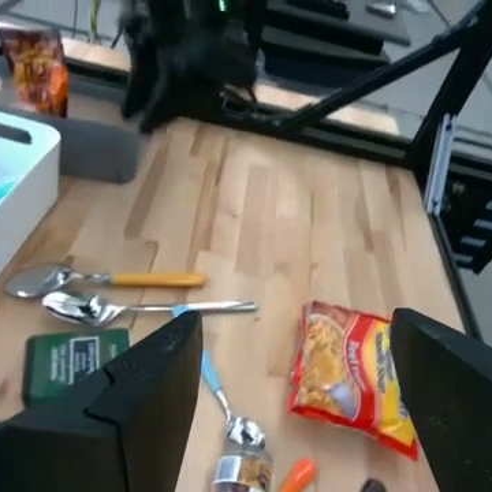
Input: Report the depth value at the green packet.
A: 0.67 m
B: 0.35 m
C: 0.10 m
D: 0.19 m
Output: B
Input: Which way, up or down in its own camera frame, should the end effector shift to point directly at the green packet?
A: down
B: up
Output: A
Input: For the next grasp on the green packet, shift left or shift right?
A: left
B: right
Output: A
